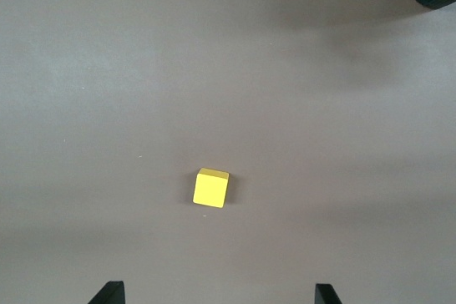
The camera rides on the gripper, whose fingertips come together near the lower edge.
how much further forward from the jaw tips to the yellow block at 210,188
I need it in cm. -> Roughly 35.8 cm
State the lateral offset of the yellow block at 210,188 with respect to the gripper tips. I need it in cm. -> Left by 3.9 cm
